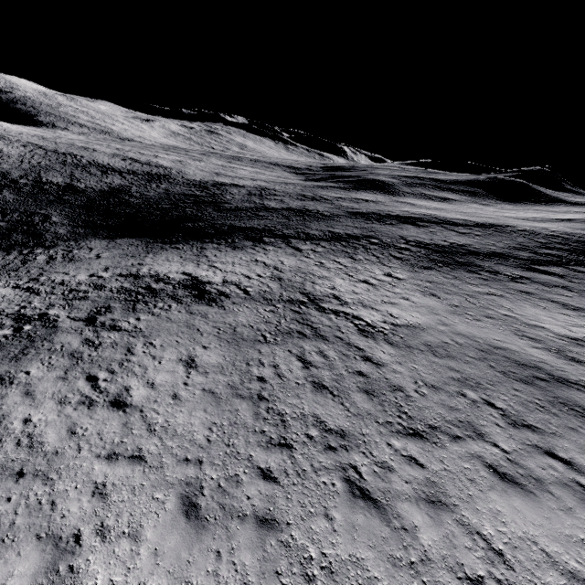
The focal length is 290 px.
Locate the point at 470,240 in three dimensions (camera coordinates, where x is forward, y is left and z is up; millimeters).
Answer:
(35344, -21482, 6240)

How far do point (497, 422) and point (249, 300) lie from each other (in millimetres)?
14203

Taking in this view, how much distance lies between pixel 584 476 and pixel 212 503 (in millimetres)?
10133

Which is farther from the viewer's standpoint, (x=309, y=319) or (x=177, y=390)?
(x=309, y=319)

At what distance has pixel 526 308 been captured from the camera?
776 inches

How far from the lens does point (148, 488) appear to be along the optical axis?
24.1 feet

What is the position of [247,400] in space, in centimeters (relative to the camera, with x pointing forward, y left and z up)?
(1048, 162, -388)

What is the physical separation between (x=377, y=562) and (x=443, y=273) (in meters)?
23.9

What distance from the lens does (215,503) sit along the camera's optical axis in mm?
7059

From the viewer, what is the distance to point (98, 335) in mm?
14953

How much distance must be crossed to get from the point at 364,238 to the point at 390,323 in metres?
22.1

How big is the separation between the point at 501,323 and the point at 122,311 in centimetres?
2285

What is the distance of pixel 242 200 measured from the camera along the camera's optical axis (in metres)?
58.3

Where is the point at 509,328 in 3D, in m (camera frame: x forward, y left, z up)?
(16.80, -12.47, -2.07)

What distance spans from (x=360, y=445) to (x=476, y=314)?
13.8 m

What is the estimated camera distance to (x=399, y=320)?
17.1 meters

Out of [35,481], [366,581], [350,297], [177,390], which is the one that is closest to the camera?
[366,581]

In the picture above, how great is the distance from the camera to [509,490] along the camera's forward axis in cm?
767

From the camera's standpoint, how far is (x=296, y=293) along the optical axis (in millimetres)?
20516

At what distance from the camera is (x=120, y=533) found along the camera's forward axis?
20.9 ft

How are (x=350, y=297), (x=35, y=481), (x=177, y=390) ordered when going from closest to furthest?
(x=35, y=481)
(x=177, y=390)
(x=350, y=297)

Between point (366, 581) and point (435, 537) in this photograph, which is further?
point (435, 537)

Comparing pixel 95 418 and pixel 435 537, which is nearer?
pixel 435 537
